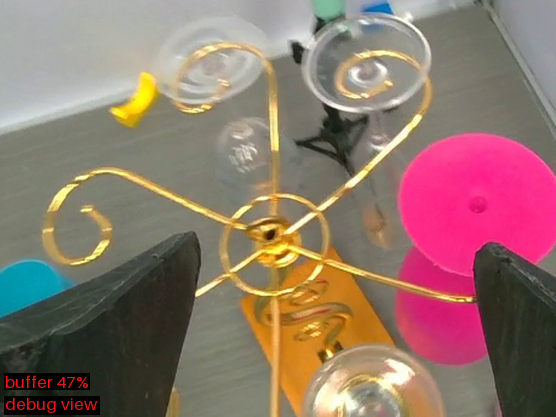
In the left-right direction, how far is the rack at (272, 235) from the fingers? left: 34 millimetres
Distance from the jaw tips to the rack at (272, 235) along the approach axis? 72 millimetres
